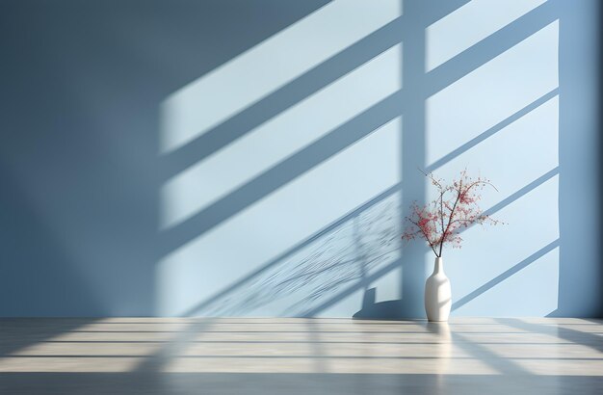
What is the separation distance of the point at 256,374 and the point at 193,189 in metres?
2.66

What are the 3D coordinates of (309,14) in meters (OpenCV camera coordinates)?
(0.06, -1.35, 5.94)

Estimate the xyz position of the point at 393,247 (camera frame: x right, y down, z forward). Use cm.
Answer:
(67, 36, 588)

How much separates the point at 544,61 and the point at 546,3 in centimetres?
44

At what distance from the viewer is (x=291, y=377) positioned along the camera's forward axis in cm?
330

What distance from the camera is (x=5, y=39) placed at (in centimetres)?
588

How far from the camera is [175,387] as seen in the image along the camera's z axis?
120 inches

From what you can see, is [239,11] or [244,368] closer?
[244,368]

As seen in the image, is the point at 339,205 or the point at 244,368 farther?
the point at 339,205

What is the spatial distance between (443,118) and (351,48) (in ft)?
2.80

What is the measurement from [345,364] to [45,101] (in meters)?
3.37

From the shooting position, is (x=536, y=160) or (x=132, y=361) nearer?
(x=132, y=361)

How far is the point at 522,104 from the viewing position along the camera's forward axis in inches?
235

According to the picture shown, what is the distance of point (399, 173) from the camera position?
5.92 m

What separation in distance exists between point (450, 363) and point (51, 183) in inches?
134

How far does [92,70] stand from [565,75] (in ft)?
11.5

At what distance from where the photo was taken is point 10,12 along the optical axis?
588cm

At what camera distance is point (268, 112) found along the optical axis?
5.88 m

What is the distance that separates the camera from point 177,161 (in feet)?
19.2

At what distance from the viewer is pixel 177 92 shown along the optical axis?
587 cm

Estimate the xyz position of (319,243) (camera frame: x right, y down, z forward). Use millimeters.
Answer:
(130, 335, 5867)
